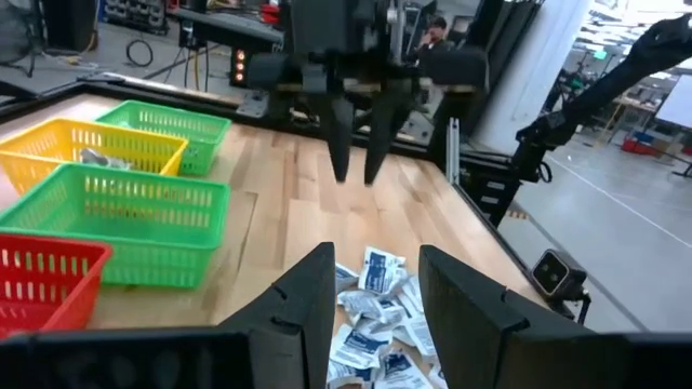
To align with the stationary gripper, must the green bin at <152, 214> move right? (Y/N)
Y

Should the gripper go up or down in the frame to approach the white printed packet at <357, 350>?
down

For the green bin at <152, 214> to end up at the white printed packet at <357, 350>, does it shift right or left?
right

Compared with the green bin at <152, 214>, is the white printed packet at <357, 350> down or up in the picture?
down

